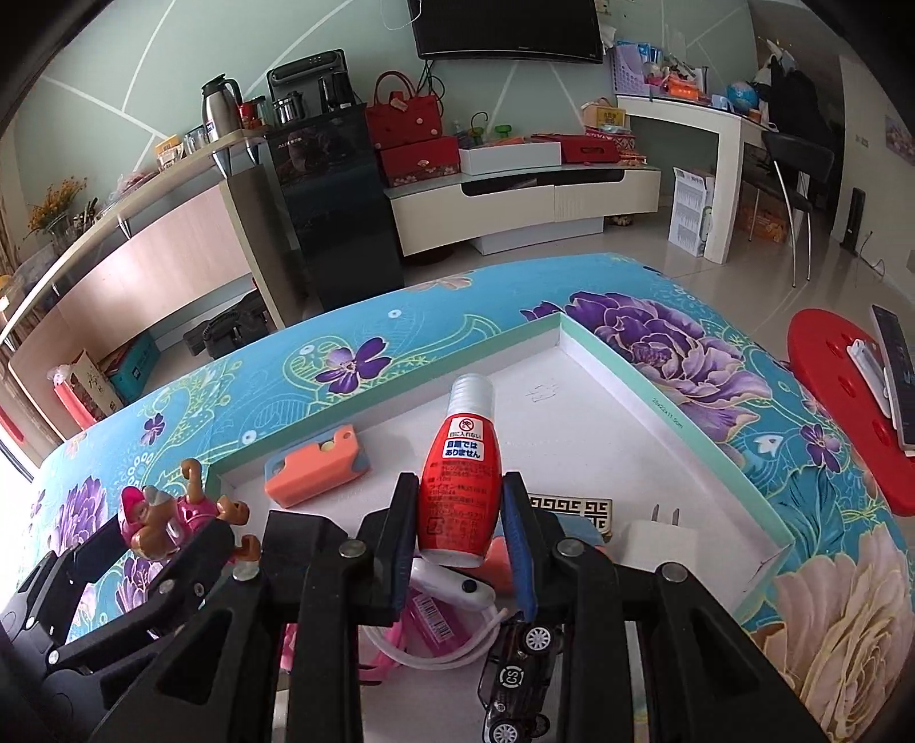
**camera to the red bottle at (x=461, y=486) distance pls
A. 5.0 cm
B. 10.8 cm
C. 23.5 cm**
B.

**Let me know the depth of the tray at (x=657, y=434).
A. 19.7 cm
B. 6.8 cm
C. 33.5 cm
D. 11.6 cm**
A.

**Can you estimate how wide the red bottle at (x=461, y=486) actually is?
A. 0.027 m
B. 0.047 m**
A.

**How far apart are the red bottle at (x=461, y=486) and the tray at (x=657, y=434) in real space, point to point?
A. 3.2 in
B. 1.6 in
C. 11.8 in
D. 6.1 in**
D.

